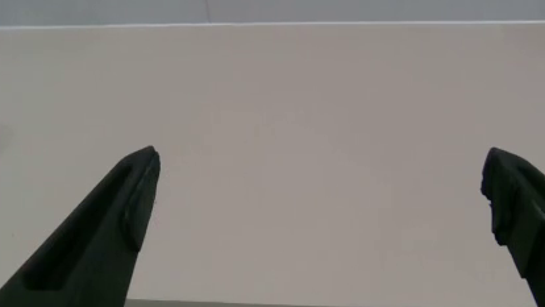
(1) Tell me how far into the scene the point at x=353, y=11 sits, measured from the camera. Tell me briefly.
Solution: 76.2 cm.
(2) How far do you reckon the point at x=213, y=84 is from the point at x=288, y=171? Tell me briefly.
Solution: Approximately 18.4 cm.
(3) Can you tell how far the point at x=213, y=84 is from the camera? Answer in a sentence.
Solution: It's 54.3 cm away.
(4) The point at x=333, y=174 — depth? Tell me briefly.
Solution: 41.2 cm from the camera.
(5) What distance separates the point at x=395, y=150 from the camera? Tell me briefly.
Solution: Roughly 43.2 cm from the viewpoint.
